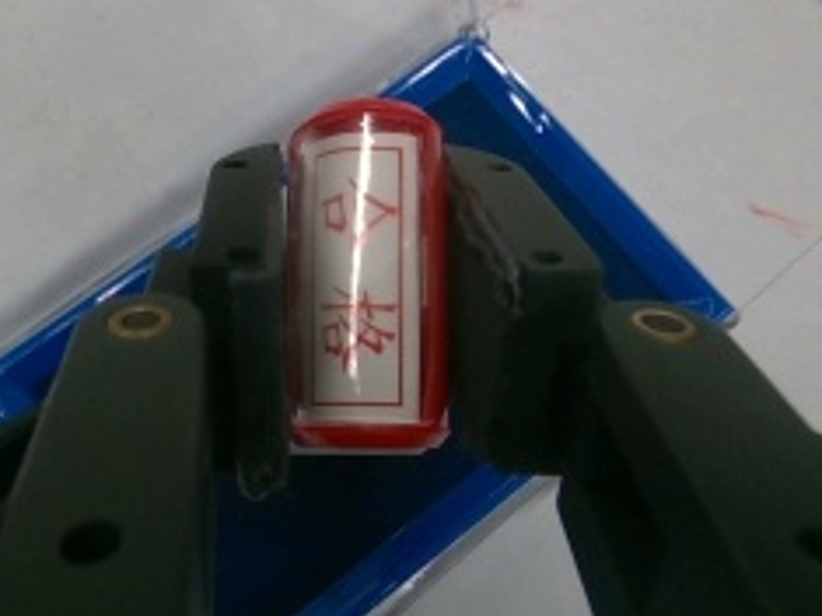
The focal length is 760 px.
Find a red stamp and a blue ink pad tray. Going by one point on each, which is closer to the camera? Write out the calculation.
Red stamp: at (365, 285), depth ≈ 10.1 cm
Blue ink pad tray: at (617, 239), depth ≈ 15.9 cm
Comparison: 10.1 < 15.9
Closer to the camera: red stamp
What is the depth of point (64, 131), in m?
0.185
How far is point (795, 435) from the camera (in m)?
0.064
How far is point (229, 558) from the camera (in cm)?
14.5
